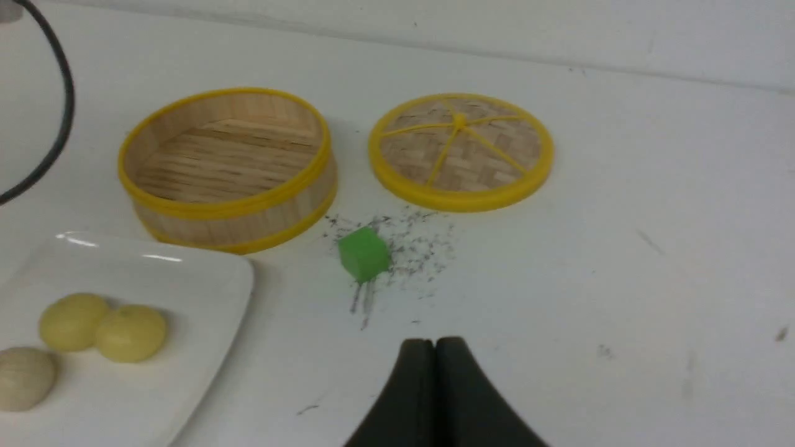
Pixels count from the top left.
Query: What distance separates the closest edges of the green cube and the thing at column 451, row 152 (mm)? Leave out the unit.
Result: 86
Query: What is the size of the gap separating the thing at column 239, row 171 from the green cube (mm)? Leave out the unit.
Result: 66
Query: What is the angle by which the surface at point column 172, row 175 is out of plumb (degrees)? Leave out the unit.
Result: 86
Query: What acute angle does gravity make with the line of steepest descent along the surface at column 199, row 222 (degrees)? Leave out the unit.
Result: 2
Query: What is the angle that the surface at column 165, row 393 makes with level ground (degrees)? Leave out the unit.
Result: 2
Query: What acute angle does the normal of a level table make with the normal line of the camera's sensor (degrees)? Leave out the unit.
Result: 47
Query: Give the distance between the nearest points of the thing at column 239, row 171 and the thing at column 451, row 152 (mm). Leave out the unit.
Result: 47
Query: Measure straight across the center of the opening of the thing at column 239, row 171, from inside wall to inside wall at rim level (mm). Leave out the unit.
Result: 207
